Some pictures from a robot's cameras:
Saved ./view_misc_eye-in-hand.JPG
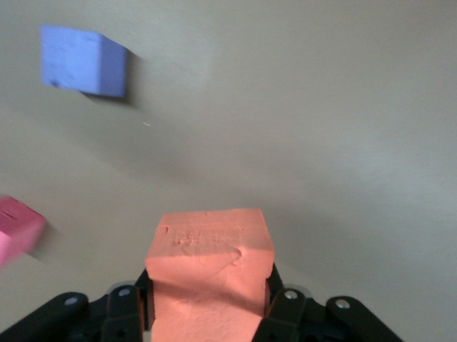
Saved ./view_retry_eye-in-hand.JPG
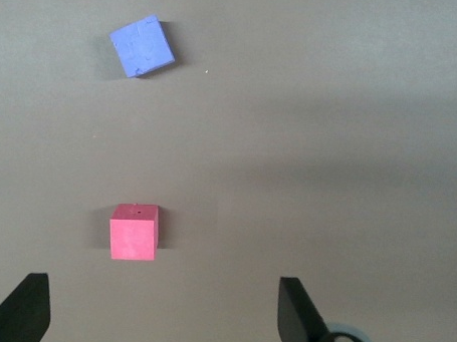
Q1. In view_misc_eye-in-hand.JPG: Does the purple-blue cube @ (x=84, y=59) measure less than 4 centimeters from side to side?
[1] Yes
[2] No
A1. 2

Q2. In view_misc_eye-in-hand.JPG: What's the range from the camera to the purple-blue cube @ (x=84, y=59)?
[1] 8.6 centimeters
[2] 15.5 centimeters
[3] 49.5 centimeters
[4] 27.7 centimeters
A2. 4

